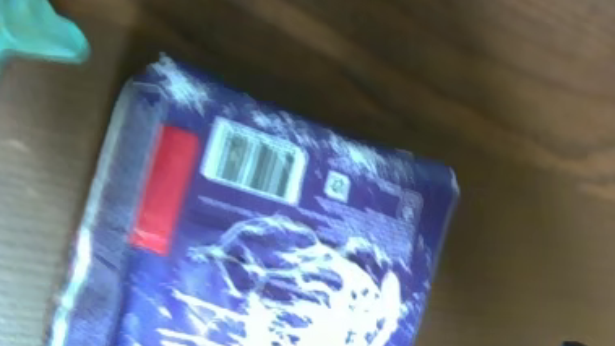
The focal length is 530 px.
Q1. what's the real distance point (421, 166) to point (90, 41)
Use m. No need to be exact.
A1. The distance is about 0.13 metres.

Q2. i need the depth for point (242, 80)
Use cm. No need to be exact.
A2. It's 22 centimetres away.

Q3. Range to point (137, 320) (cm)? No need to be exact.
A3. It's roughly 15 centimetres from the lens.

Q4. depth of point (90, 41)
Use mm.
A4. Close to 193 millimetres.

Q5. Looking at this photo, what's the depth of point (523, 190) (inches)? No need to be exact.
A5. Estimated at 12 inches.

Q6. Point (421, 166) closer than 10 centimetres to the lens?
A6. no

